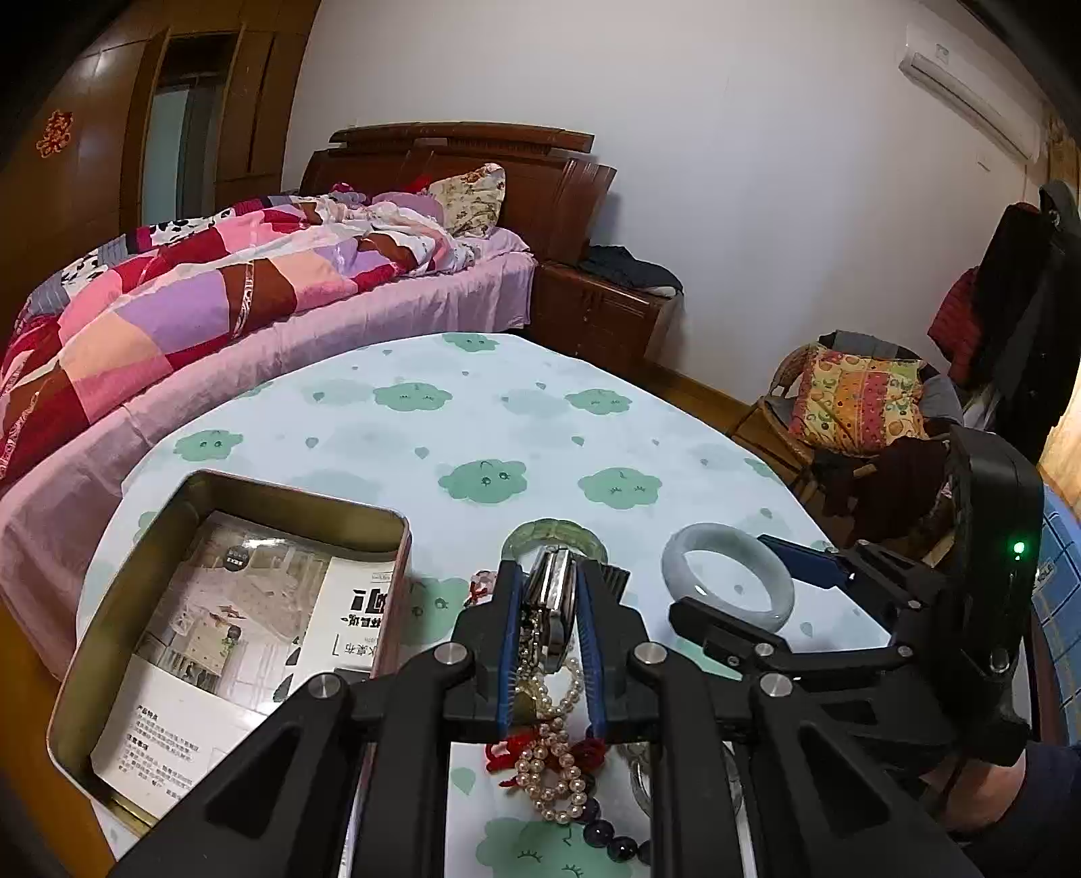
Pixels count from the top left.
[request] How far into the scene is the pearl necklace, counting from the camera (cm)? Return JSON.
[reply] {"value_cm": 15.8}
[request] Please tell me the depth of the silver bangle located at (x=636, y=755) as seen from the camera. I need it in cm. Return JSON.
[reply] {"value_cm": 17.0}
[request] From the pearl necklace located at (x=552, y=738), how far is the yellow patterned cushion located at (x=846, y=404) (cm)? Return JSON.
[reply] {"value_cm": 115.3}
